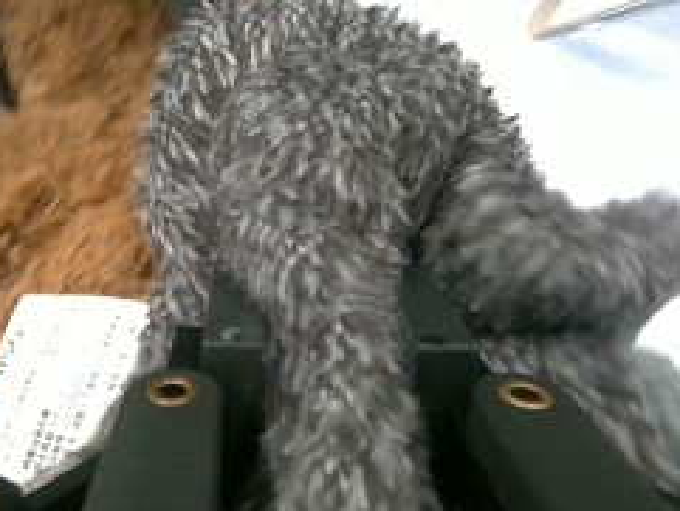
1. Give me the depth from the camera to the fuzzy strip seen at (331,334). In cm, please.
7.6 centimeters
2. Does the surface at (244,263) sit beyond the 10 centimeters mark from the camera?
no
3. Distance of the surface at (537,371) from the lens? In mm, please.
98 millimeters
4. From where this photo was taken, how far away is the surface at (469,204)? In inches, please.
4.0 inches
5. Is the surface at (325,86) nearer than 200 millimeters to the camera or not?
yes
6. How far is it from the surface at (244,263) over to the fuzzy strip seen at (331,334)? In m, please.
0.018 meters
